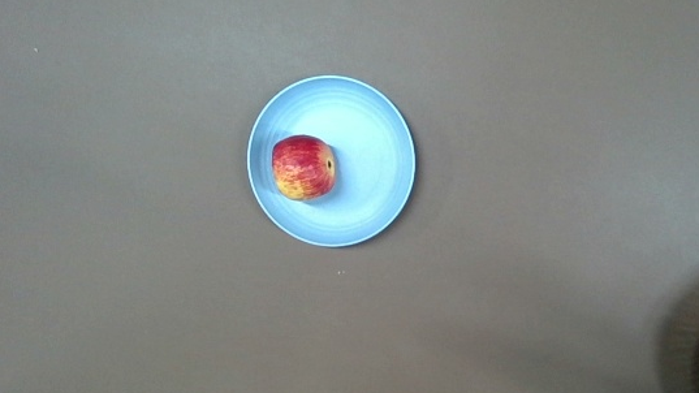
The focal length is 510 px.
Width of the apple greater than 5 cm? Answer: yes
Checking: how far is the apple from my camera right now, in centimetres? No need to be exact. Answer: 54 cm
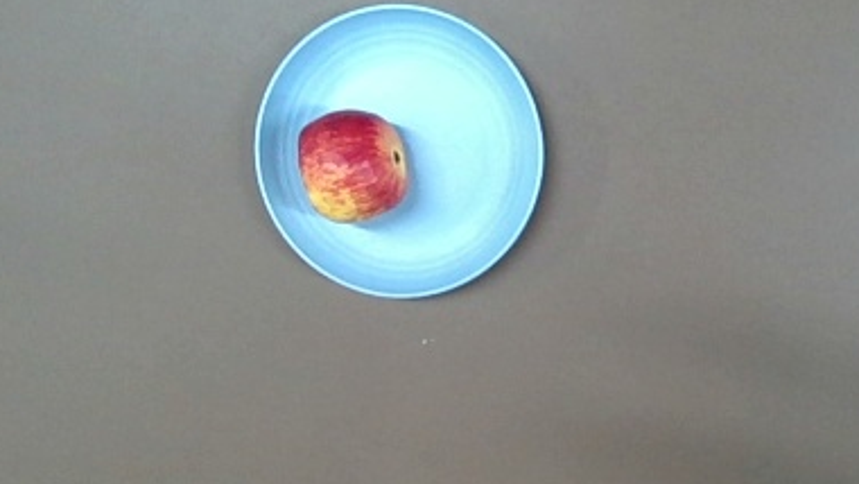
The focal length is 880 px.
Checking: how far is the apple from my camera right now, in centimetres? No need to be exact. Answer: 55 cm
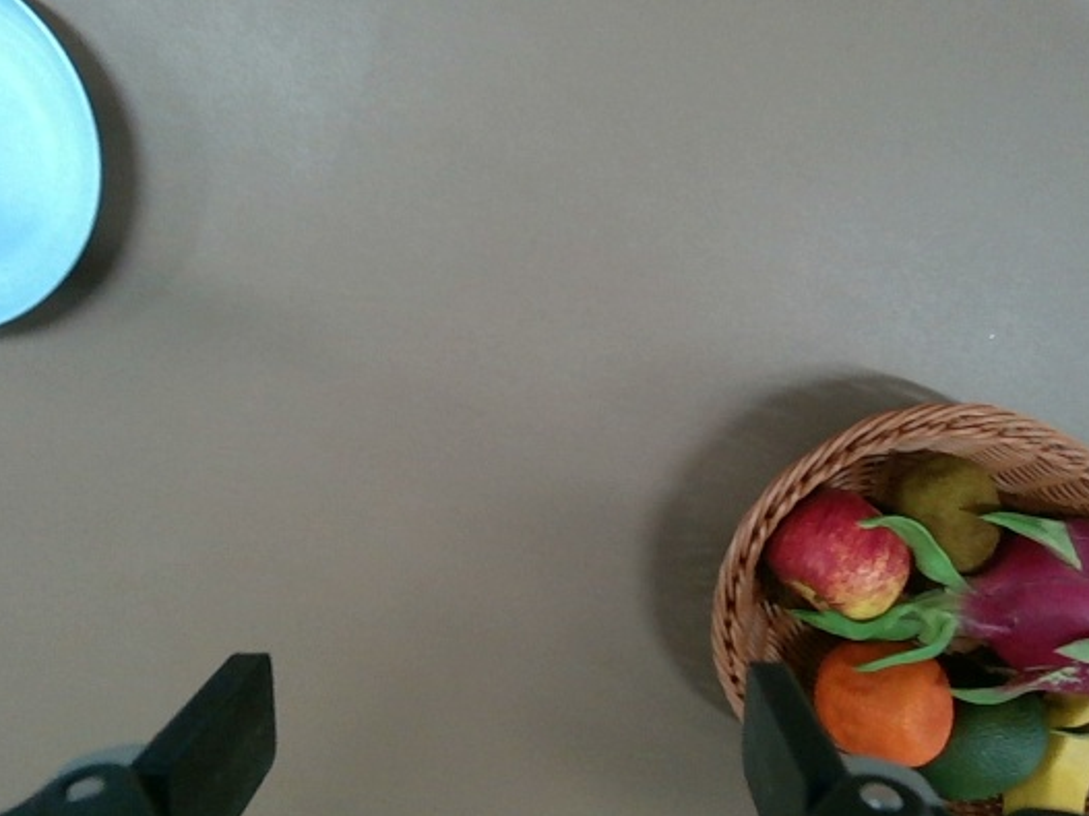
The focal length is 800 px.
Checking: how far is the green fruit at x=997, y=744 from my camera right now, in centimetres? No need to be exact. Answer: 45 cm
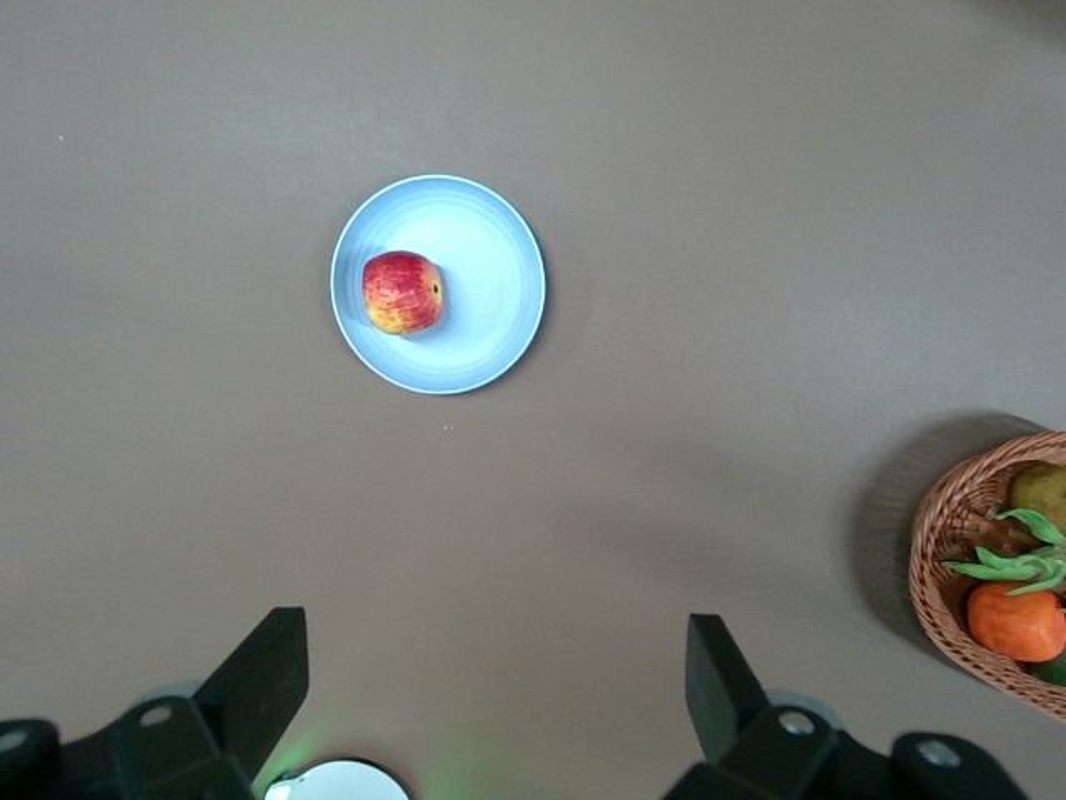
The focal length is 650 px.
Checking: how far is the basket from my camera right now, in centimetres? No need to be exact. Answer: 60 cm
